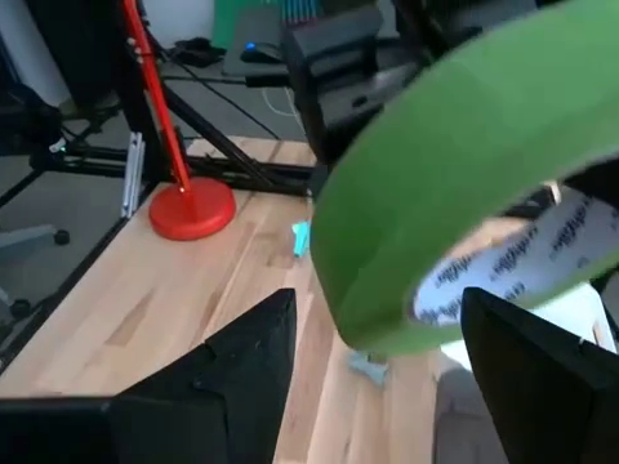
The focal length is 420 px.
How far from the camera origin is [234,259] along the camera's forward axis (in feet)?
2.26

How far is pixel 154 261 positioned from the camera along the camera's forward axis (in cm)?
69.9

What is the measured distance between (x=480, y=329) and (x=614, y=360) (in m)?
0.03

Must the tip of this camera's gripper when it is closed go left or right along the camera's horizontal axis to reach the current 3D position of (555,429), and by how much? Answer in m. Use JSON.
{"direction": "right", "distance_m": 0.020}

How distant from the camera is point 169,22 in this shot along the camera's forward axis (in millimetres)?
3281

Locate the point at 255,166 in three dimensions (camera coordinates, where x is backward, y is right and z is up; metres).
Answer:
(-0.800, -0.098, 0.122)

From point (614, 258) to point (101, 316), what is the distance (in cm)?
64.0

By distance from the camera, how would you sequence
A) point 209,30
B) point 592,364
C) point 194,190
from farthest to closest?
point 209,30 → point 194,190 → point 592,364

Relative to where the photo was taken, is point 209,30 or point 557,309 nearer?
point 557,309

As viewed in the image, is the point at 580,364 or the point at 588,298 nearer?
the point at 580,364

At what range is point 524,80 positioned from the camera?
0.07 metres

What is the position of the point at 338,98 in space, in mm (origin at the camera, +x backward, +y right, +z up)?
(-153, 11, 49)

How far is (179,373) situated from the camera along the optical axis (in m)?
0.07

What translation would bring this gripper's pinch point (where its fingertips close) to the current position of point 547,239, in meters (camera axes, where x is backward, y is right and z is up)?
(-0.035, 0.065, 0.016)

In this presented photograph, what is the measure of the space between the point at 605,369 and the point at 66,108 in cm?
374.1

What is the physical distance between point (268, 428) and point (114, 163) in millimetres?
924

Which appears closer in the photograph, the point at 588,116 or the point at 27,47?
the point at 588,116

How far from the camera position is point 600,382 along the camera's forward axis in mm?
57

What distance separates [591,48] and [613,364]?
56 millimetres

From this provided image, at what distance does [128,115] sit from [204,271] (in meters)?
0.32

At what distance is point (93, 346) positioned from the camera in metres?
0.59

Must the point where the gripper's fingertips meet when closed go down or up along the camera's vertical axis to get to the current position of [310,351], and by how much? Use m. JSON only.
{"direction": "down", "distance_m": 0.139}

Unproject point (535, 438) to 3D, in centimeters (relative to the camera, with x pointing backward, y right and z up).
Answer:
(-7.1, 4.0, -3.7)

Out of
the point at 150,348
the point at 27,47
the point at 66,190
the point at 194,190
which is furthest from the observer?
the point at 27,47

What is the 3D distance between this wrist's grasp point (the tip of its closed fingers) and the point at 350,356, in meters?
0.46

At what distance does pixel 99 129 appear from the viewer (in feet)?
9.84

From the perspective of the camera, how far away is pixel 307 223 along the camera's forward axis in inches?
26.78
